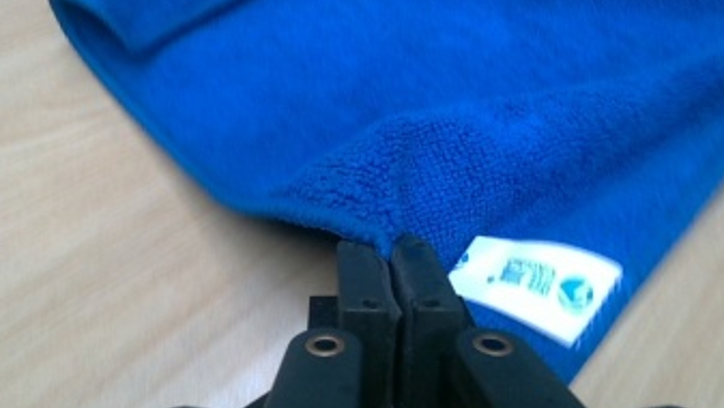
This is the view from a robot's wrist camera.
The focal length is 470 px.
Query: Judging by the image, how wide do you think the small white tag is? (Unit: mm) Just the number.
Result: 33
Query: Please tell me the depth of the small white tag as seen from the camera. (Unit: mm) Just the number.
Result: 111
